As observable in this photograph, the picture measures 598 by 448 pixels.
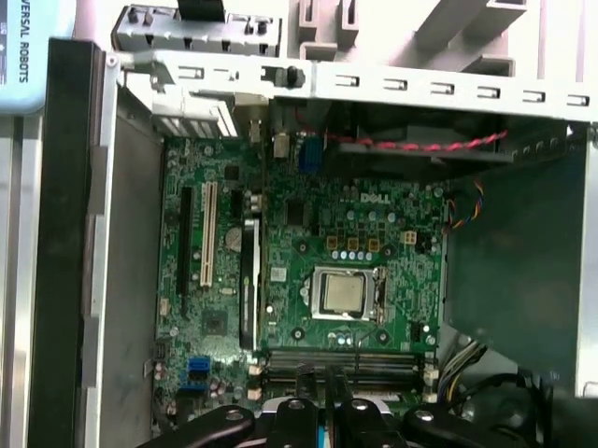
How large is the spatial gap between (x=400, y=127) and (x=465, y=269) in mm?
174

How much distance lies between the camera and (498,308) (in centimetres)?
25.7

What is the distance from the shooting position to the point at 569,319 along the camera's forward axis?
0.194m

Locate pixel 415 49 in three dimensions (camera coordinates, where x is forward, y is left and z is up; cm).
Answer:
(33.6, -10.6, 16.5)

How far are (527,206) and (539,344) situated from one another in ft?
0.276

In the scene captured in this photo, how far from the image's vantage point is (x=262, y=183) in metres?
0.304

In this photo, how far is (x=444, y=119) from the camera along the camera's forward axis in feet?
0.583

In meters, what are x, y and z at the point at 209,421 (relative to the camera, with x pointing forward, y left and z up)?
(0.099, 0.024, -0.052)

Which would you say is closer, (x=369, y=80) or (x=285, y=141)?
(x=369, y=80)

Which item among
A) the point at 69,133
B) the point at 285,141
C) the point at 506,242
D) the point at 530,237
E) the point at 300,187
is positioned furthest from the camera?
the point at 300,187

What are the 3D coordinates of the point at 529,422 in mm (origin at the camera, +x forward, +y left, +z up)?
(340, -214, -180)

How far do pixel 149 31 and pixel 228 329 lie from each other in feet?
0.741

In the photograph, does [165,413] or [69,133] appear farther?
[165,413]

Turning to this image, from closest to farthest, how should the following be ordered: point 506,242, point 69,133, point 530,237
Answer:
1. point 69,133
2. point 530,237
3. point 506,242

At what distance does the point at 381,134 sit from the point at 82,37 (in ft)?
0.963

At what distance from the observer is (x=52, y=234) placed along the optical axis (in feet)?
0.508

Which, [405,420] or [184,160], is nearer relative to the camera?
[405,420]

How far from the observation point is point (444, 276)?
13.12 inches

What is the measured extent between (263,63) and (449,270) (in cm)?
25.2

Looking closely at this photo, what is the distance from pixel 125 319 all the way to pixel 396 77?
227 millimetres

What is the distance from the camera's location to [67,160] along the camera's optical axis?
0.511 ft

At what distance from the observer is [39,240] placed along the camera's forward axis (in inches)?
6.07

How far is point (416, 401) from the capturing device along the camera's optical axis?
303 millimetres
